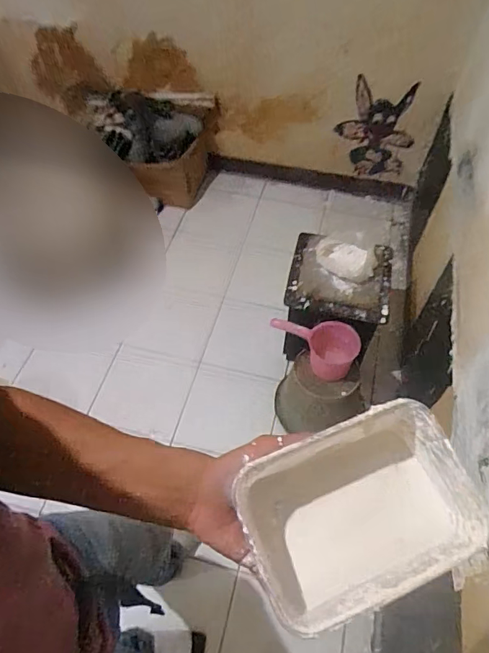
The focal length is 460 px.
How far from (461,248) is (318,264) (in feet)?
1.23

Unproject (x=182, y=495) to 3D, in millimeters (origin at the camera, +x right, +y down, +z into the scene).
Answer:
(-50, 138, 375)

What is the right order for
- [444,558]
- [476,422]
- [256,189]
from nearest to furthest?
[444,558] → [476,422] → [256,189]

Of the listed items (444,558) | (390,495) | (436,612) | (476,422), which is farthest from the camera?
(436,612)

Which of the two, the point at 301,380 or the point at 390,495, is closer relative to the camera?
the point at 390,495

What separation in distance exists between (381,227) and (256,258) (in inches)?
24.56

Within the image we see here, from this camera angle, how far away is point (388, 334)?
1623mm

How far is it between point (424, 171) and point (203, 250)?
37.88 inches

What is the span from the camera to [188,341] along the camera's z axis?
165.2 cm

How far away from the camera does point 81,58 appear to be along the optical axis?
165.5 cm

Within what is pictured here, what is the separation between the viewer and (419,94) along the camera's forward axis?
5.358 feet

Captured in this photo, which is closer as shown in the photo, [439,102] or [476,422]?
[476,422]

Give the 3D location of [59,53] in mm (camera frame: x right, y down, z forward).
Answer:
(-673, -997, 1675)

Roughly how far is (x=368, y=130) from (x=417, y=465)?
1.67 metres

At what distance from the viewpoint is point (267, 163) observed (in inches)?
78.65

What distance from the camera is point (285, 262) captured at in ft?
6.06

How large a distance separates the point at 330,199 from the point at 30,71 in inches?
52.92

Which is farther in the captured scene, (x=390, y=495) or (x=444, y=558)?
(x=390, y=495)

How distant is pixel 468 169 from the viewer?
49.90 inches

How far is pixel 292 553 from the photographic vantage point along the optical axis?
1.162ft

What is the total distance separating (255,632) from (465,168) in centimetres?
138.2

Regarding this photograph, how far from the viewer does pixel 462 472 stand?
344 millimetres

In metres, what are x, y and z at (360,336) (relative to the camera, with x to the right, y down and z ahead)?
(0.327, 0.027, 1.294)
